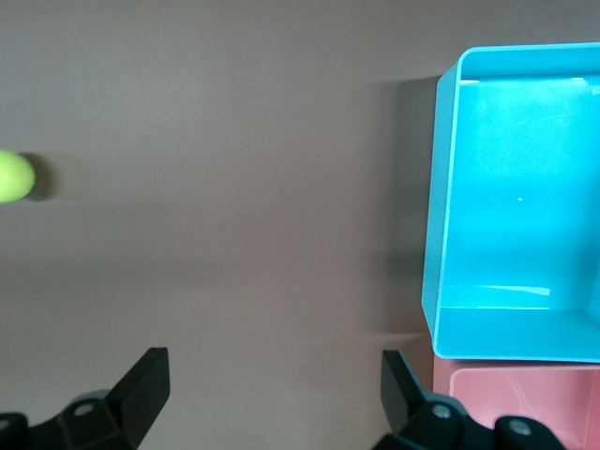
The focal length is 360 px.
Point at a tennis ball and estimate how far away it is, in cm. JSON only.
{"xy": [17, 173], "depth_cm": 43.8}
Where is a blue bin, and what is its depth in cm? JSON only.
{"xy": [511, 286], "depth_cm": 47.8}
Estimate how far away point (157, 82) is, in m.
0.43
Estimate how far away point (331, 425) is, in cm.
55.7
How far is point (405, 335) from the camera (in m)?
0.51
